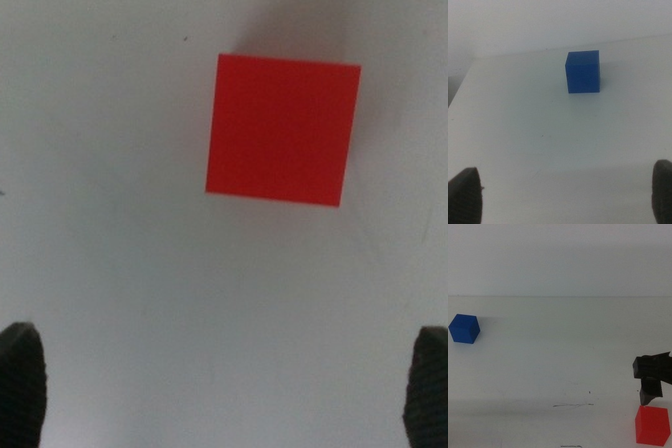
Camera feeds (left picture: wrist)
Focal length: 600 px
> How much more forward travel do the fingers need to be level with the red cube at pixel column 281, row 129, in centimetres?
10.1 cm
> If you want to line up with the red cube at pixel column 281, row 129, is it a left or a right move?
right
